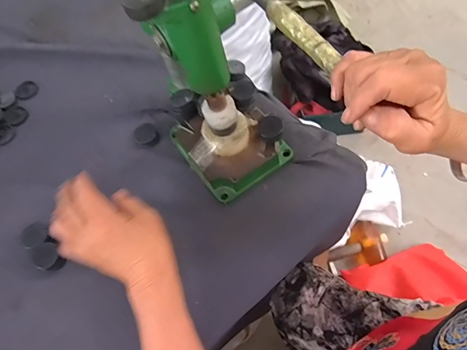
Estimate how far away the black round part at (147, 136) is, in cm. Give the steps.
Endpoints: (133, 135), (160, 135)
True size ≈ 3.8 cm
Apparent size = 160 − 133 = 27 px
Focal length ≈ 360 px
Distance from the camera = focal length × true size ÷ apparent size = 360 × 3.8 ÷ 27 = 50.7 cm
